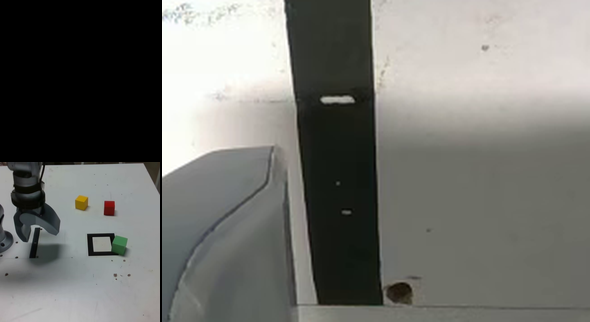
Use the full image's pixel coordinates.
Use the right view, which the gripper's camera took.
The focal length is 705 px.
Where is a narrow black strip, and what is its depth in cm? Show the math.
Location: (328, 56)
Edges: (288, 48), (370, 42)
Apparent span = √((370 − 288)² + (48 − 42)²) = 82 px
True span ≈ 2.0 cm
Distance = focal length × true span ÷ apparent span = 705 × 2.0 ÷ 82 = 17.2 cm
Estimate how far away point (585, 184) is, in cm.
18.1
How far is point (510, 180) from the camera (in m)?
0.183
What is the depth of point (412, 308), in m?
0.212
